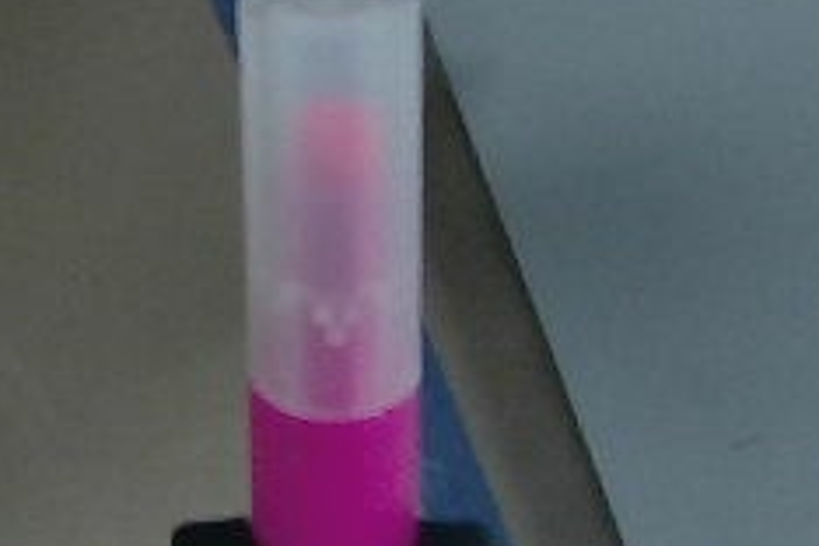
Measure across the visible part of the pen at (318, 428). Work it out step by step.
Physical span ≈ 1.5 cm
Edge pixels: (253, 428), (418, 428)
Span in the image = 418 − 253 = 165 px
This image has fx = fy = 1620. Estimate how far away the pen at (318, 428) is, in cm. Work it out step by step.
Distance from the camera = focal length × physical span ÷ span in the image = 1620 × 1.5 ÷ 165 = 14.7 cm
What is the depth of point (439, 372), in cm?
22.1
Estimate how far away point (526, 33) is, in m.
0.209
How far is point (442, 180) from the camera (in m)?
0.218
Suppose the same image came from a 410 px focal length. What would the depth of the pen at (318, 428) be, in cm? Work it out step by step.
Distance from the camera = focal length × physical span ÷ span in the image = 410 × 1.5 ÷ 165 = 3.7 cm
